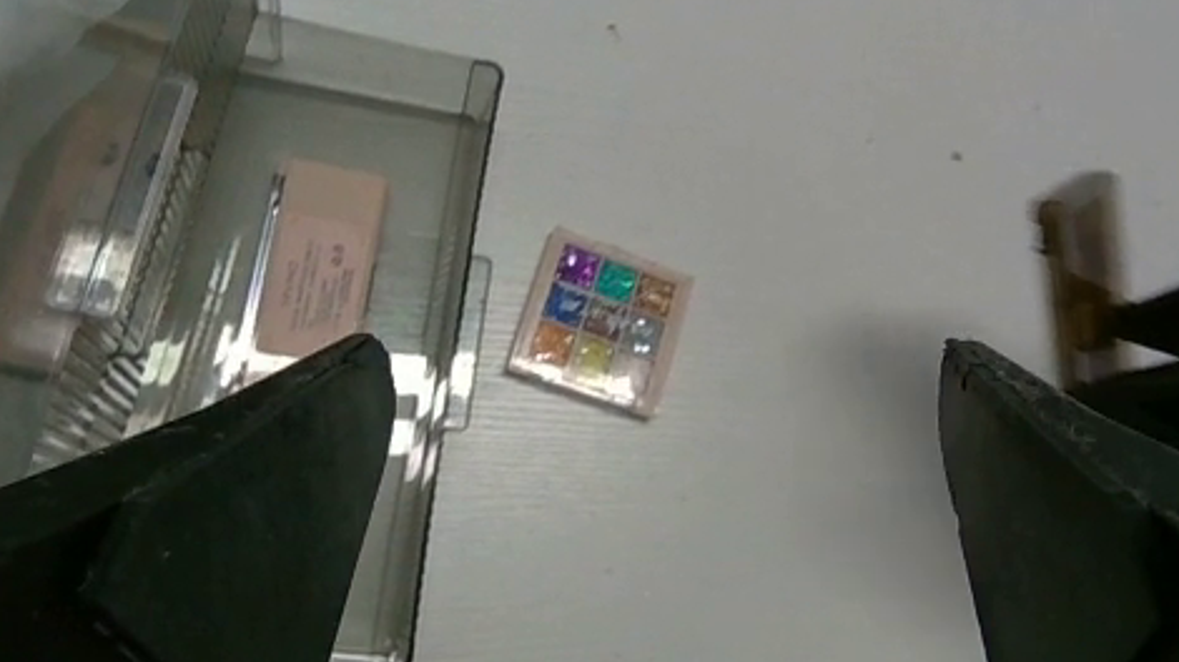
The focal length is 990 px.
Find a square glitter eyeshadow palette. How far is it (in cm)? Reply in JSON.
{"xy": [600, 322], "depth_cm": 45.4}
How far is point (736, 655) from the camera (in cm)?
43.2
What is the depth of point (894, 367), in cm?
50.5
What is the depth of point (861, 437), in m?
0.486
